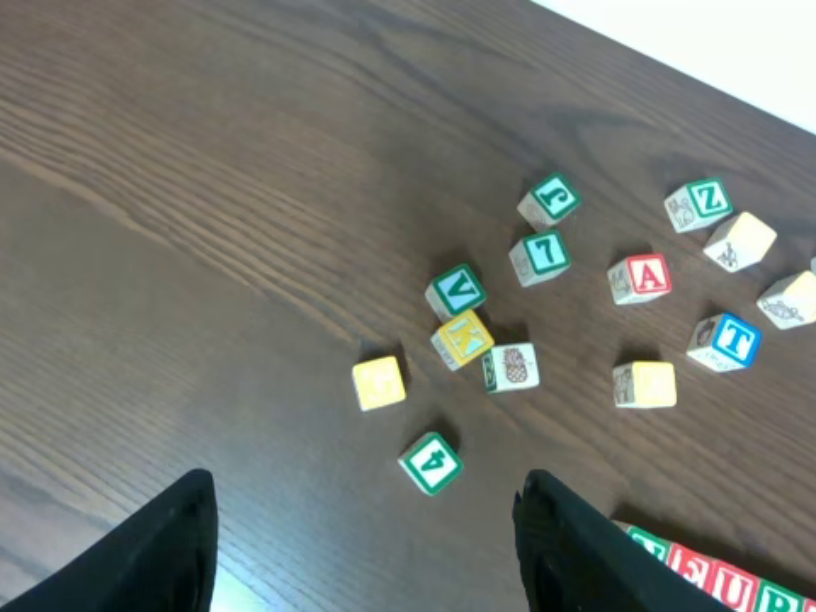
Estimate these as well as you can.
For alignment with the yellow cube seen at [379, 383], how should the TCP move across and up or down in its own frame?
0.012 m to the right and 0.138 m down

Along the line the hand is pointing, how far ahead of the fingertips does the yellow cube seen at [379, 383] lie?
0.241 m

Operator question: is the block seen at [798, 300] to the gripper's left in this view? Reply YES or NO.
NO

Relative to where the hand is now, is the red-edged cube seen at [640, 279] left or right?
right

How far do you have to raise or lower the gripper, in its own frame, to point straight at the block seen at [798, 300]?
0.101 m down

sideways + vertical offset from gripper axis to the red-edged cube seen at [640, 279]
0.202 m to the right and 0.086 m down

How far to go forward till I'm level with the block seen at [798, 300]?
0.294 m

